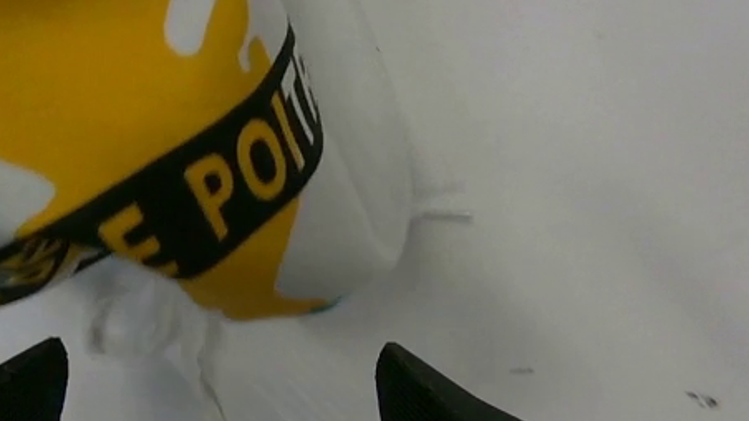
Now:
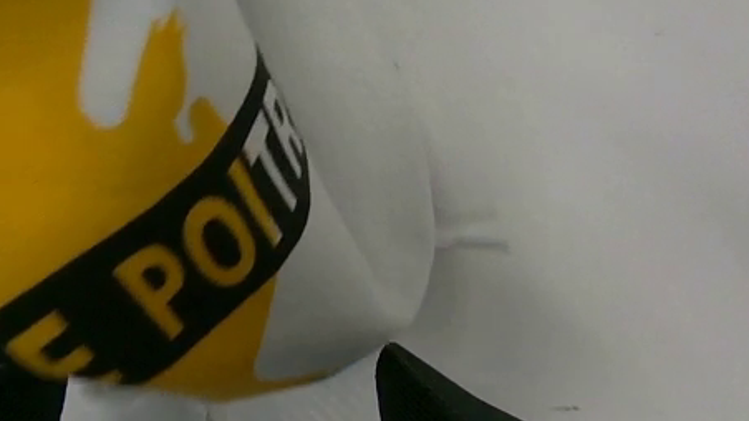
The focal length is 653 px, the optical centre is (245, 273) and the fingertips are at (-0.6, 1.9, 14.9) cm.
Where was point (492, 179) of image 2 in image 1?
[456, 158]
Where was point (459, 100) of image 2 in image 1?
[427, 87]
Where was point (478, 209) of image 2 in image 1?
[443, 183]
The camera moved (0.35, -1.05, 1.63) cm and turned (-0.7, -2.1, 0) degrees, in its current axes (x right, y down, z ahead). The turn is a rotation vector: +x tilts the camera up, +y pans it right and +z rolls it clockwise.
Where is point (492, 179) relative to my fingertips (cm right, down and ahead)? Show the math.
Same point in image 1: (456, 158)
Lens distortion: small
Without the rotation = (456, 158) rotated by (0.7, 2.1, 0) degrees = (483, 148)
Parallax in y = 148 - 179 = -31 px
Pixels from centre = 148 - 273 = -125 px
Depth = (focal length * move down - pixels from centre * move ahead) / parallax = (653 * (-1.05) - (-125) * 1.63) / (-31) = (-685.65 - (-203.75)) / (-31) = -481.9 / (-31) = 15.5 cm
Right of the camera = (x - centre x) * depth / focal length = (492 - 245) * 15.5 / 653 = 5.9 cm
Down from the camera = (y - centre y) * depth / focal length = (179 - 273) * 15.5 / 653 = -2.2 cm
From the fingertips = (right, down, depth) - fingertips = (5.9, -2.2, 15.5) - (-0.6, 1.9, 14.9) = (6.5, -4.1, 0.6) cm
Between the fingers? no
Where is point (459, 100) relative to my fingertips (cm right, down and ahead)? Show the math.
Same point in image 1: (427, 87)
Lens distortion: small
Without the rotation = (427, 87) rotated by (0.7, 2.1, 0) degrees = (454, 76)
Parallax in y = 76 - 100 = -24 px
Pixels from centre = 76 - 273 = -197 px
Depth = (focal length * move down - pixels from centre * move ahead) / parallax = (653 * (-1.05) - (-197) * 1.63) / (-24) = (-685.65 - (-321.11)) / (-24) = -364.54 / (-24) = 15.2 cm
Right of the camera = (x - centre x) * depth / focal length = (459 - 245) * 15.2 / 653 = 5.0 cm
Down from the camera = (y - centre y) * depth / focal length = (100 - 273) * 15.2 / 653 = -4.0 cm
From the fingertips = (right, down, depth) - fingertips = (5.0, -4.0, 15.2) - (-0.6, 1.9, 14.9) = (5.6, -5.9, 0.3) cm
Between the fingers? no
